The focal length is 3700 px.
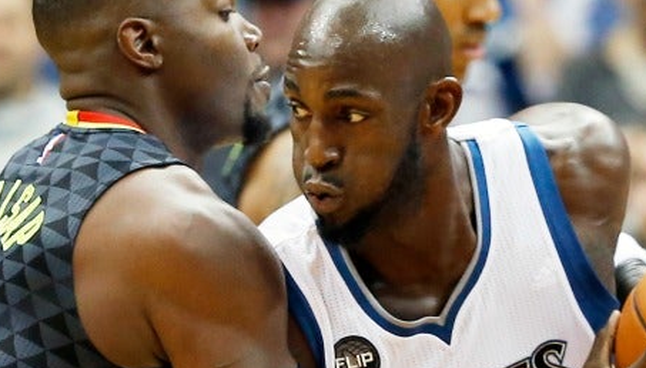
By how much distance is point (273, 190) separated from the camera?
970 cm

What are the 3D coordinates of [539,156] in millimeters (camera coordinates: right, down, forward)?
(476, -61, 8118)

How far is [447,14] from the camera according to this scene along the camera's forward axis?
1011cm

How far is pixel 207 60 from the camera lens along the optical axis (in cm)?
800

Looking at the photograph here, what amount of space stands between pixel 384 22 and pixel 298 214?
32.5 inches

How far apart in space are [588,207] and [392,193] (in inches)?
22.6

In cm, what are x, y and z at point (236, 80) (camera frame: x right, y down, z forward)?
(-19, -23, 812)

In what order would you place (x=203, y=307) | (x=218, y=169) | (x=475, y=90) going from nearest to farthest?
(x=203, y=307)
(x=218, y=169)
(x=475, y=90)

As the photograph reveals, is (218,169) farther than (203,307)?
Yes

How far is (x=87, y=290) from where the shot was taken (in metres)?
7.26

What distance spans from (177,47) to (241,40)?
31cm

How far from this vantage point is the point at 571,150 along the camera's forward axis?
26.7ft

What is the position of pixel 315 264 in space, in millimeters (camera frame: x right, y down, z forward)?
(-15, 173, 7940)

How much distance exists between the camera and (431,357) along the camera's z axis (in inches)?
311

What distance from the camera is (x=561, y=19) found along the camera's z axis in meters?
17.0

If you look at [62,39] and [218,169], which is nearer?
[62,39]

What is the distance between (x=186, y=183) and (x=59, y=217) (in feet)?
0.90

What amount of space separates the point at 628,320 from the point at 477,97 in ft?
27.8

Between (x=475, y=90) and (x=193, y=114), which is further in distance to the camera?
(x=475, y=90)

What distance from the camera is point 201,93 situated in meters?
8.02

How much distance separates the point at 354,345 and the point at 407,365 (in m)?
0.14

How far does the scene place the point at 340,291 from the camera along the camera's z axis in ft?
25.9

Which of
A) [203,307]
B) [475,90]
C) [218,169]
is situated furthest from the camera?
[475,90]
